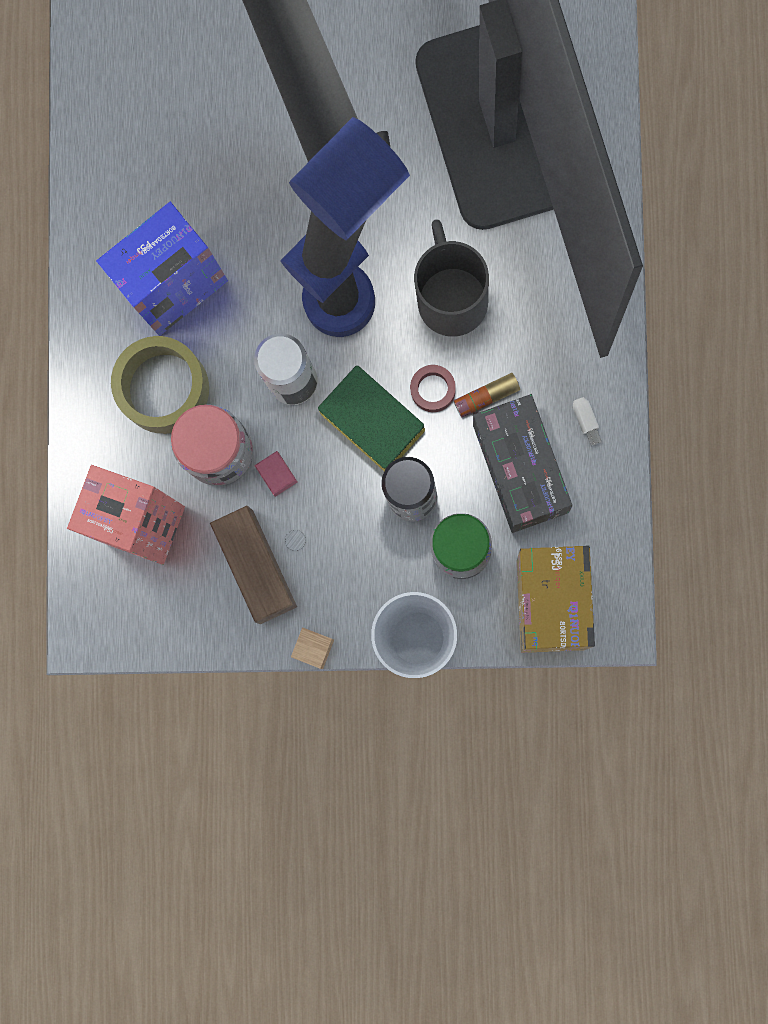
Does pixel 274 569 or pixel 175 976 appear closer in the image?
pixel 274 569

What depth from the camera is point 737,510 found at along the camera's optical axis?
256.2 cm

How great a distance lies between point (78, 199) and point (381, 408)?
1.364 feet

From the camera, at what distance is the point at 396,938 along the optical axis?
2526 mm

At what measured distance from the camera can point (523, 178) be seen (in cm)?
191.3

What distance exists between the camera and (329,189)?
1236mm

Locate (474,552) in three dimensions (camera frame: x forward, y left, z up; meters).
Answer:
(1.788, -0.092, -0.041)

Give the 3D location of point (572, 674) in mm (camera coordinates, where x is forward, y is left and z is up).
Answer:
(2551, -272, -234)

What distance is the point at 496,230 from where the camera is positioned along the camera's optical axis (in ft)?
6.295

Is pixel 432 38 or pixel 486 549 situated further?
pixel 432 38

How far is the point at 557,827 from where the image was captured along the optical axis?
2530 mm

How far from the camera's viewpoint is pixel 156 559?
1.853 m

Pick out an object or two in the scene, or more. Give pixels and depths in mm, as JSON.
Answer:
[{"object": "can", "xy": [286, 369], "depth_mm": 1779}]

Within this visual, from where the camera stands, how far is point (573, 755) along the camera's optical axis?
2539 millimetres

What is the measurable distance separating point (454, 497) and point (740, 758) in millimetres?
852

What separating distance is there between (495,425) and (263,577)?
0.945 ft

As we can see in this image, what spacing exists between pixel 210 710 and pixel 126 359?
830 millimetres

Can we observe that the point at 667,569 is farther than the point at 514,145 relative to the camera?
Yes
